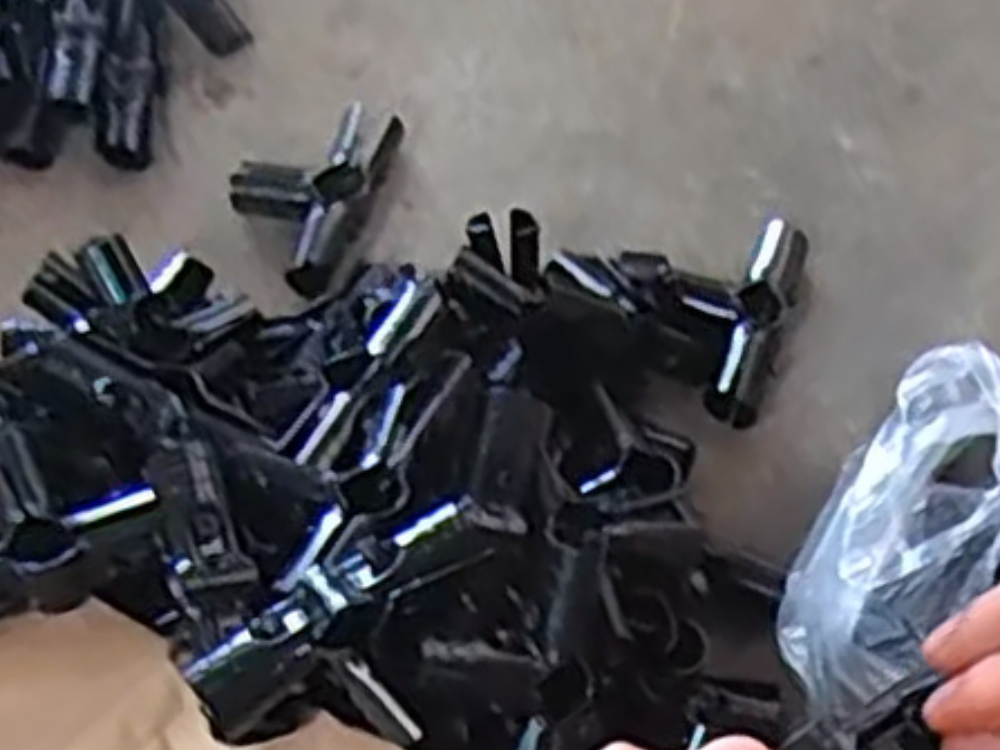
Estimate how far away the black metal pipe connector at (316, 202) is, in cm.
91.1
